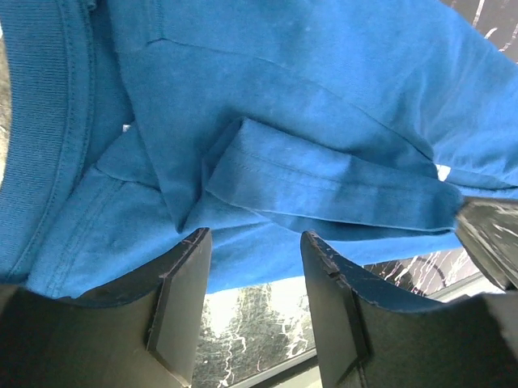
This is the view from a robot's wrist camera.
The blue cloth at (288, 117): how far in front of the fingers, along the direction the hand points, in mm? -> ~60 mm.
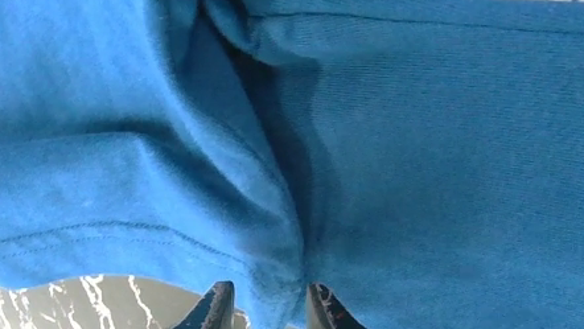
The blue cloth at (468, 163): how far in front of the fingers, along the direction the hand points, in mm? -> ~7 mm.
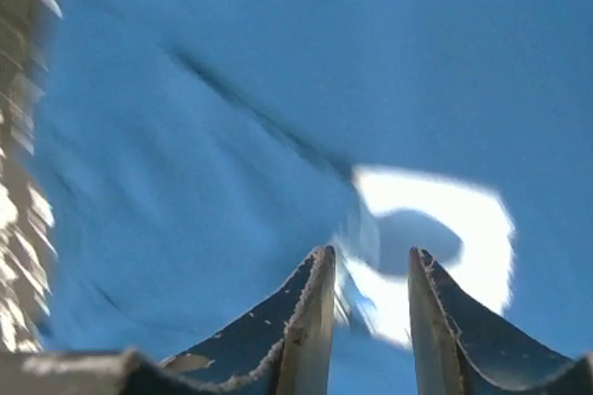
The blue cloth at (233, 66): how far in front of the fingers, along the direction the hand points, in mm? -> ~197 mm.
